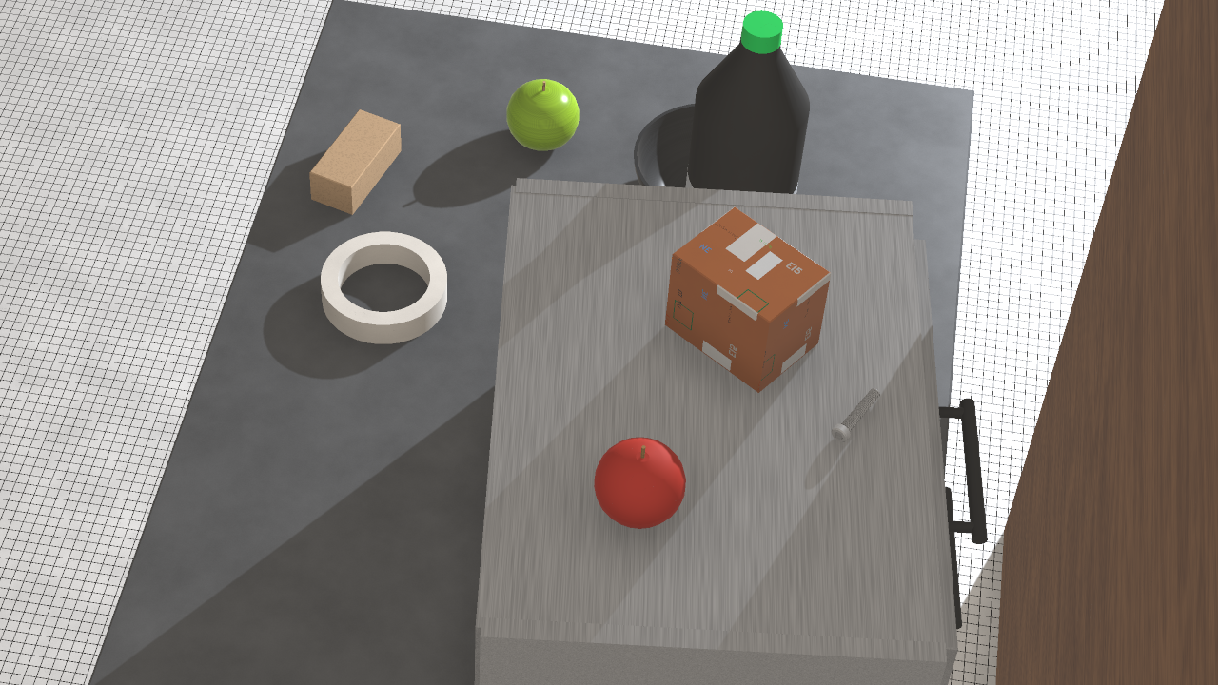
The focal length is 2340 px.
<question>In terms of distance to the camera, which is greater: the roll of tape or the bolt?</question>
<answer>The roll of tape</answer>
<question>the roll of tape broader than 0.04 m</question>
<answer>Yes</answer>
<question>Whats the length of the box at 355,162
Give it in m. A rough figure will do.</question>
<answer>0.1 m</answer>
